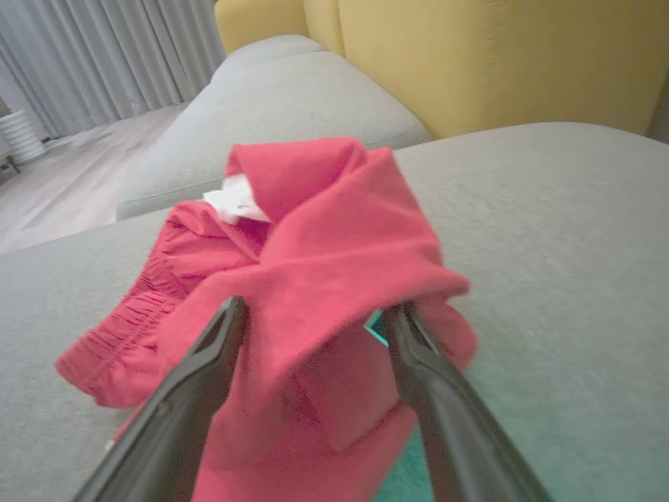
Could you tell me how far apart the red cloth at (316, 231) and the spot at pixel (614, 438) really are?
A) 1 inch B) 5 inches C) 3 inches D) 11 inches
B
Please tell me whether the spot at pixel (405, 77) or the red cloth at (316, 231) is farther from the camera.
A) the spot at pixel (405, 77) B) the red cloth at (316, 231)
A
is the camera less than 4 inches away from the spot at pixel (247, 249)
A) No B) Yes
A
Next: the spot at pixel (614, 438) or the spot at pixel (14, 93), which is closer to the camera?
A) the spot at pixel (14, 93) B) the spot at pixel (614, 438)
B
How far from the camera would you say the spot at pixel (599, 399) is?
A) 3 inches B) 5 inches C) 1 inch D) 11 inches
B
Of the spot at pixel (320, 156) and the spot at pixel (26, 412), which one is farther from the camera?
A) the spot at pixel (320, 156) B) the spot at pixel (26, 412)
B
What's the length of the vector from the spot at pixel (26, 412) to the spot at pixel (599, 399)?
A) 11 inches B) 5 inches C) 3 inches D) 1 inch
A
